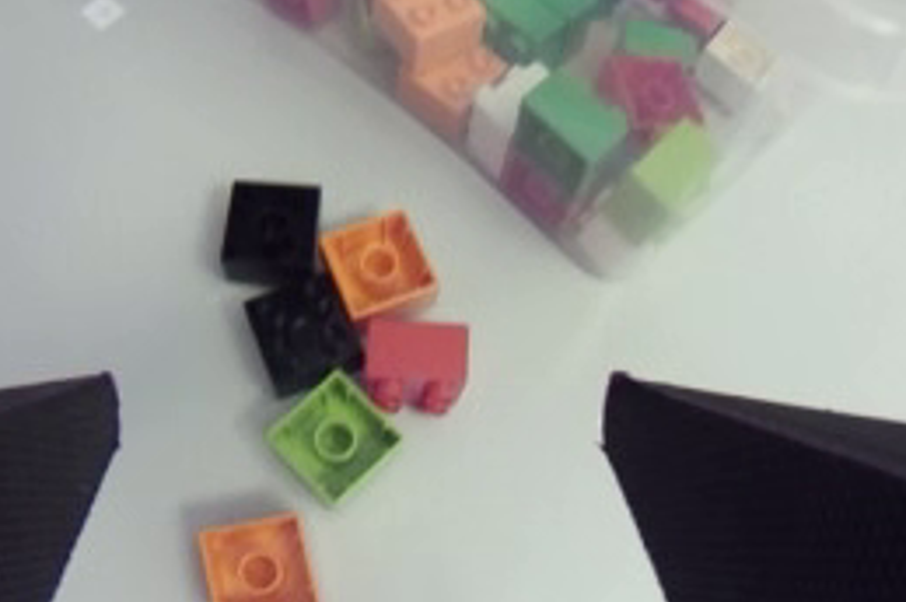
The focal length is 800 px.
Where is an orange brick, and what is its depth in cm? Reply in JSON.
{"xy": [250, 551], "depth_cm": 22.4}
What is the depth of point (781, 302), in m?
0.285
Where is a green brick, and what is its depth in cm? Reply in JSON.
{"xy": [337, 439], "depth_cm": 24.7}
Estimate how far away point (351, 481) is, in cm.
24.3
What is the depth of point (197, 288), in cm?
28.5
